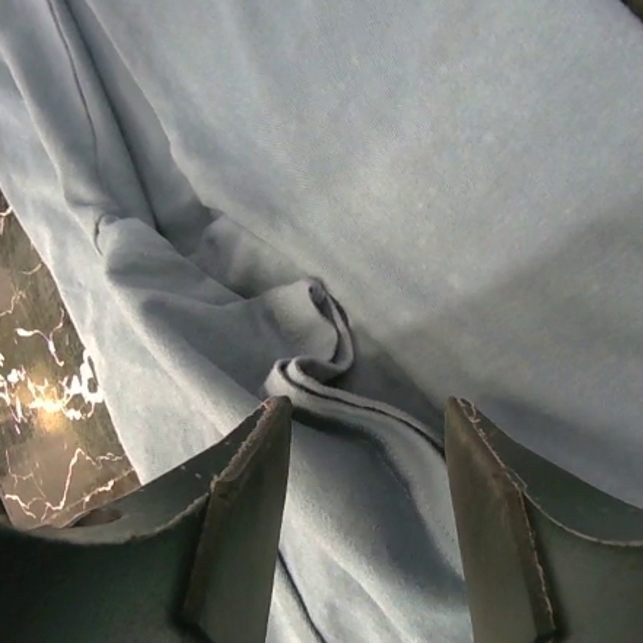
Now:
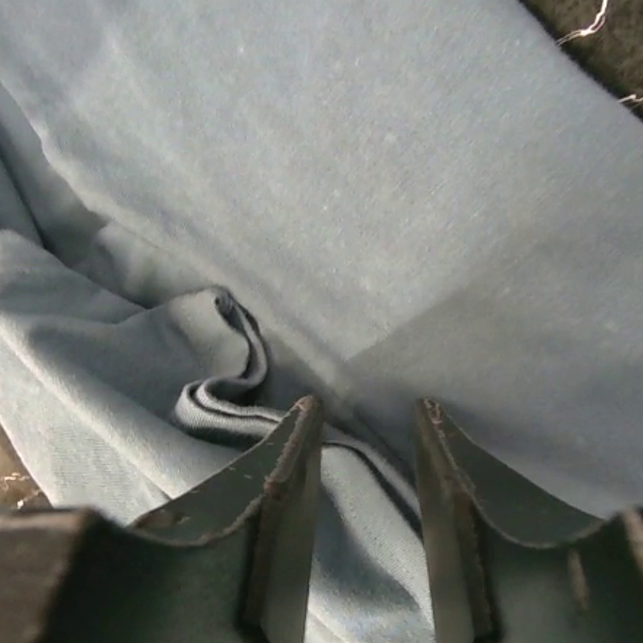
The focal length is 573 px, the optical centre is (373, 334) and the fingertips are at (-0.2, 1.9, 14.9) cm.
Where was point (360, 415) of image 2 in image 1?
[436, 407]
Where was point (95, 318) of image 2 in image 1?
[200, 299]
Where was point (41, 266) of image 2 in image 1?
[158, 250]
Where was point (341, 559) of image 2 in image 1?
[412, 551]
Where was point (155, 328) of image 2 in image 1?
[251, 316]
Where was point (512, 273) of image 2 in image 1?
[602, 270]
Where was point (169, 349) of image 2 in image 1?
[263, 336]
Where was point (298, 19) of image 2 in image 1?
[409, 29]
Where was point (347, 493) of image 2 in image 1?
[422, 485]
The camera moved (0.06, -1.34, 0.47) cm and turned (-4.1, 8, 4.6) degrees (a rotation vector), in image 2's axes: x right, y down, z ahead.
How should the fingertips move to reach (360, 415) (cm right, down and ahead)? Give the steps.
In image 1: (436, 407)
Lens distortion: small
Corrected for the turn = (436, 407) rotated by (4.1, -8, -4.6) degrees = (360, 363)
Parallax in y = 363 - 415 = -52 px
Pixels from centre = 363 - 334 = 29 px
Depth = (focal length * move down - pixels from centre * move ahead) / parallax = (573 * (-1.34) - 29 * 0.47) / (-52) = (-767.82 - 13.63) / (-52) = -781.45 / (-52) = 15.0 cm
Right of the camera = (x - centre x) * depth / focal length = (360 - 373) * 15.0 / 573 = -0.3 cm
Down from the camera = (y - centre y) * depth / focal length = (415 - 334) * 15.0 / 573 = 2.1 cm
From the fingertips = (right, down, depth) - fingertips = (-0.3, 2.1, 15.0) - (-0.2, 1.9, 14.9) = (-0.1, 0.2, 0.1) cm
Is that point where the fingertips would close? yes
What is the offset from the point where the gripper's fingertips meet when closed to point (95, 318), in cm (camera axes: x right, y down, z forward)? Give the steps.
In image 1: (200, 299)
Lens distortion: small
Corrected for the turn = (200, 299) rotated by (4.1, -8, -4.6) degrees = (103, 273)
Parallax in y = 273 - 318 = -45 px
Pixels from centre = 273 - 334 = -61 px
Depth = (focal length * move down - pixels from centre * move ahead) / parallax = (573 * (-1.34) - (-61) * 0.47) / (-45) = (-767.82 - (-28.67)) / (-45) = -739.15 / (-45) = 16.4 cm
Right of the camera = (x - centre x) * depth / focal length = (95 - 373) * 16.4 / 573 = -8.0 cm
Down from the camera = (y - centre y) * depth / focal length = (318 - 334) * 16.4 / 573 = -0.5 cm
From the fingertips = (right, down, depth) - fingertips = (-8.0, -0.5, 16.4) - (-0.2, 1.9, 14.9) = (-7.8, -2.4, 1.5) cm
Is that point where the fingertips would close? no
